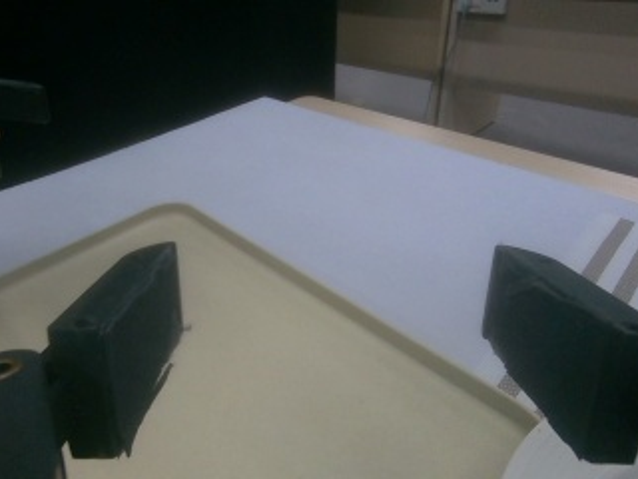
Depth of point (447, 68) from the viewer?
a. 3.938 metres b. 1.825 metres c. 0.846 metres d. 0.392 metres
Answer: b
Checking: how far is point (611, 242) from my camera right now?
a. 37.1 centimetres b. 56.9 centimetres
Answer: a
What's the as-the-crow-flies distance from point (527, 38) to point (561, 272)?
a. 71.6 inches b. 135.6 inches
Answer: a
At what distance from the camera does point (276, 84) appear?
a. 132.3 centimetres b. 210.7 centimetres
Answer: a
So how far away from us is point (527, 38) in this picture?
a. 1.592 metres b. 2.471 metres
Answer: a
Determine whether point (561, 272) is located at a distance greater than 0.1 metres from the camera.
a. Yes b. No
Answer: b
